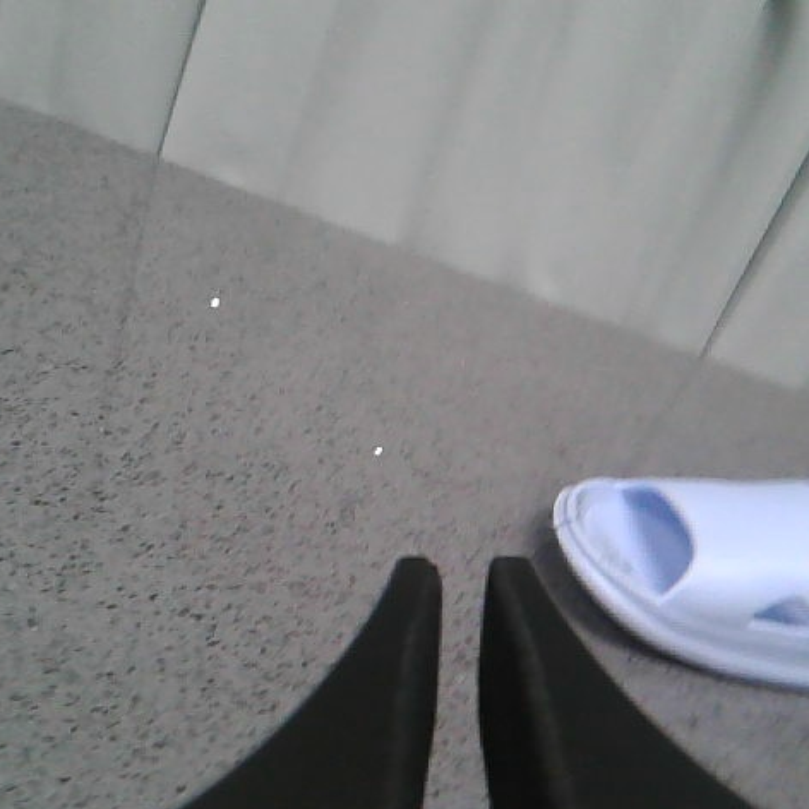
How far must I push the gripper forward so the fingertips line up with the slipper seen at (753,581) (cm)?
approximately 17 cm
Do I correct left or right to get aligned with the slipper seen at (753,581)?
right
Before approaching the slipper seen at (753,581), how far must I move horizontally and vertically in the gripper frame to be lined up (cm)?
right by 11 cm, down by 11 cm
